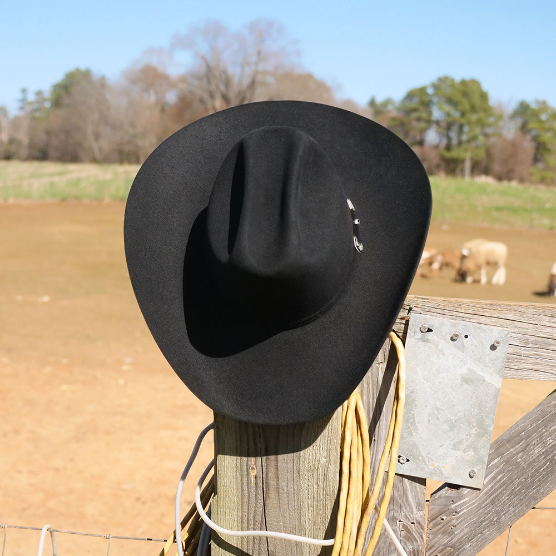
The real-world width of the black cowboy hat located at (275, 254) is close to 321 millimetres.
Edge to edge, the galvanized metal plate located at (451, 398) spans 107 millimetres.
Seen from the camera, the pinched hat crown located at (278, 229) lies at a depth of 937 millimetres.
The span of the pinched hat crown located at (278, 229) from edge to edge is 154 millimetres.
